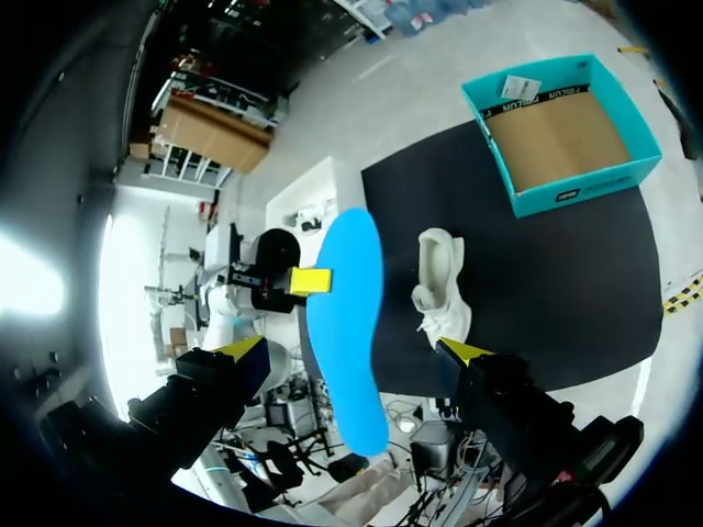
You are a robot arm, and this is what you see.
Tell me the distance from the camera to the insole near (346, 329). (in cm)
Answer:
19.1 cm or so.
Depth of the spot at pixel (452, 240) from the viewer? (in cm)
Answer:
Its depth is about 47.9 cm.
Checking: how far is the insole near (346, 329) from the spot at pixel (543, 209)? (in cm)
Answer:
Around 47.3 cm.
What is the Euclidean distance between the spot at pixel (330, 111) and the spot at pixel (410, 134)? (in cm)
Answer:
Roughly 115.3 cm in a straight line.
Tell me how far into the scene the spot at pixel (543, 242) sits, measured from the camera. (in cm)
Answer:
Roughly 38.0 cm from the viewpoint.
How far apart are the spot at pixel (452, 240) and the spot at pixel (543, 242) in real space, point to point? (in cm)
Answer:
About 21.9 cm, straight-line.
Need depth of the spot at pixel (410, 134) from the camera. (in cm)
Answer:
The camera is 150.1 cm from the spot at pixel (410, 134).
